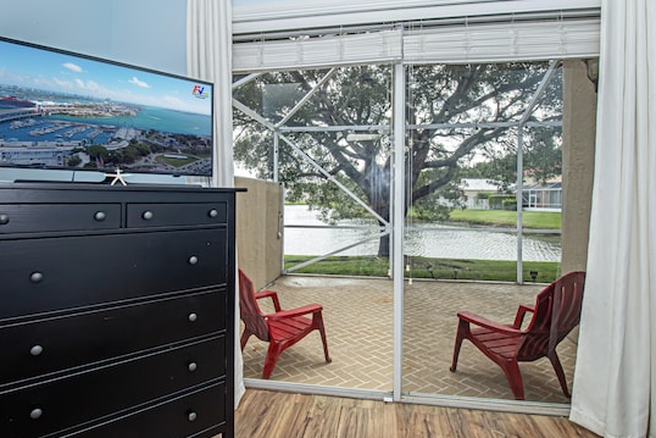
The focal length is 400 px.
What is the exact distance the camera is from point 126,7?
2599 millimetres

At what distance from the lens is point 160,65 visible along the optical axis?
2.58 m

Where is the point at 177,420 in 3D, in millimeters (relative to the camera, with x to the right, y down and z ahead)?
(-662, 883, 1733)

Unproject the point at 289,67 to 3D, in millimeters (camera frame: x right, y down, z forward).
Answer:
(-247, -961, 2526)

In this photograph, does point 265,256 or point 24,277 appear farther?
point 265,256

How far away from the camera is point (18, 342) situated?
1.33m

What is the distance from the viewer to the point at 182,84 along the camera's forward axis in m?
2.01

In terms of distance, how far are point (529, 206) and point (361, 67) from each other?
4.50 feet

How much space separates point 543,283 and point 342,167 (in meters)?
1.46

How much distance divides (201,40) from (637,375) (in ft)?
9.86

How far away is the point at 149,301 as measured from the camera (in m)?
1.62

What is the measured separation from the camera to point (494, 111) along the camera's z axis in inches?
95.8

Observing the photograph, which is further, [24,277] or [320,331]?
[320,331]

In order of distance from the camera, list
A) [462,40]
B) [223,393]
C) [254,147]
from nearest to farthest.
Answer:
1. [223,393]
2. [462,40]
3. [254,147]

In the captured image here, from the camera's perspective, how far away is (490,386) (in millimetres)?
2479

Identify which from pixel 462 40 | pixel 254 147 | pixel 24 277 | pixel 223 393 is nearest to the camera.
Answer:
pixel 24 277

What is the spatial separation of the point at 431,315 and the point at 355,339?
0.68m

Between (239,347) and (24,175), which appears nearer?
(24,175)

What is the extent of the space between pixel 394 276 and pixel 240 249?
3.43 ft

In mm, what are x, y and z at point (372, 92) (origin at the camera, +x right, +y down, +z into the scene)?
(294, -848, 2680)

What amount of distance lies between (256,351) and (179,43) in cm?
213

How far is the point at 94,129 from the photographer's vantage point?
1729mm

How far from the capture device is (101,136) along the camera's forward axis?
175cm
